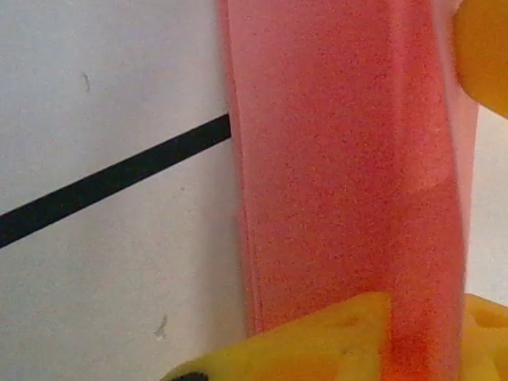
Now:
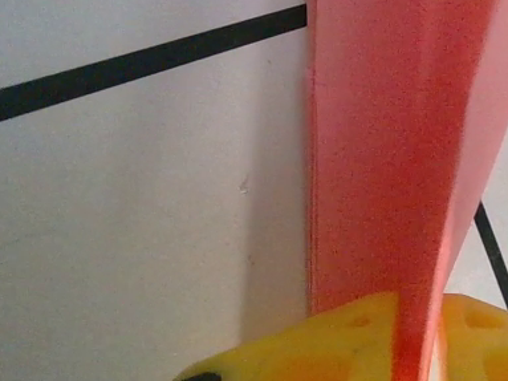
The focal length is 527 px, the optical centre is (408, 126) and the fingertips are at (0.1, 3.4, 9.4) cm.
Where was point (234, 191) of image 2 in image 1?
[150, 337]
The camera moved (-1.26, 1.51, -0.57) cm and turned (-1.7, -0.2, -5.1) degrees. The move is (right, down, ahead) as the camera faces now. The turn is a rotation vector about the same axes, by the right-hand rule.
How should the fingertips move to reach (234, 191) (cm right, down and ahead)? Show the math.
Match in image 1: (150, 337)
Lens distortion: small
Without the rotation = (150, 337) rotated by (1.7, 0.2, 5.1) degrees = (138, 295)
Shift in y = 295 - 191 = 104 px
Pixels from centre = 295 - 126 = 169 px
Depth = (focal length · move down - pixels from centre · move ahead) / shift = (527 · 1.51 - 169 · (-0.57)) / 104 = (795.77 - (-96.33)) / 104 = 892.1 / 104 = 8.6 cm
Right of the camera = (x - centre x) · depth / focal length = (234 - 408) · 8.6 / 527 = -2.8 cm
Down from the camera = (y - centre y) · depth / focal length = (191 - 126) · 8.6 / 527 = 1.1 cm
Offset = (right, down, depth) - fingertips = (-2.8, 1.1, 8.6) - (0.1, 3.4, 9.4) = (-2.9, -2.3, -0.8) cm
Between the fingers? no
